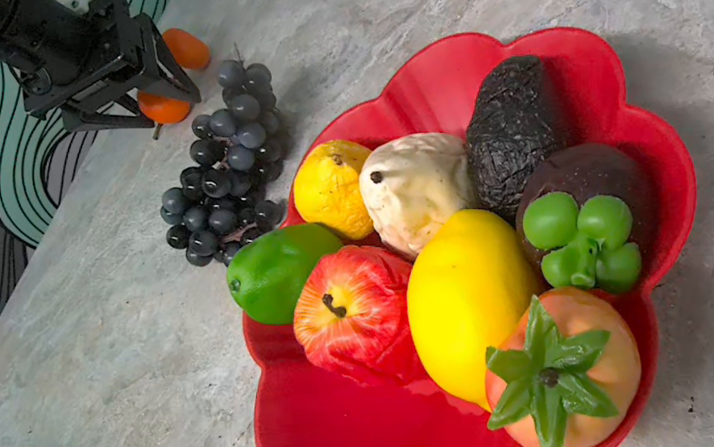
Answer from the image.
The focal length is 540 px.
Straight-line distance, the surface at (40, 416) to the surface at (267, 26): 387 millimeters.
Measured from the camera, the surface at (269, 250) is 310 millimeters away.
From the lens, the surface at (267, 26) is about 603 millimeters away.
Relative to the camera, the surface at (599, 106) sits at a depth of 255 millimeters.
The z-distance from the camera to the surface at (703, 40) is 272 millimeters.
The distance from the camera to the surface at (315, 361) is 279 millimeters.
